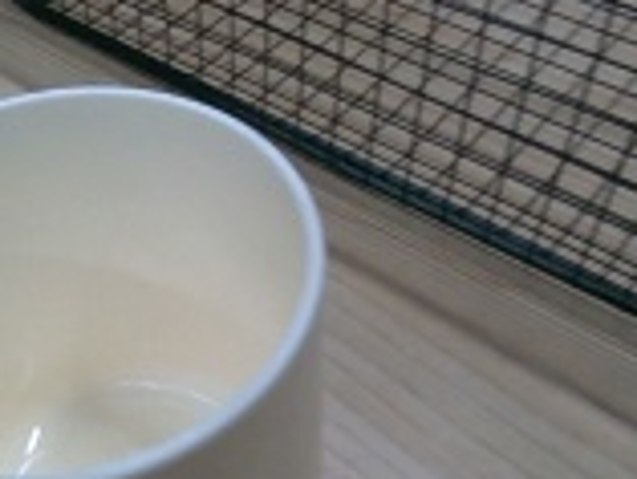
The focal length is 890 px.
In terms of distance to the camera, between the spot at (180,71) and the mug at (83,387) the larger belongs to the spot at (180,71).
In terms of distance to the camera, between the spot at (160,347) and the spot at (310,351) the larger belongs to the spot at (160,347).
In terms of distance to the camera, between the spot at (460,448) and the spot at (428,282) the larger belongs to the spot at (428,282).
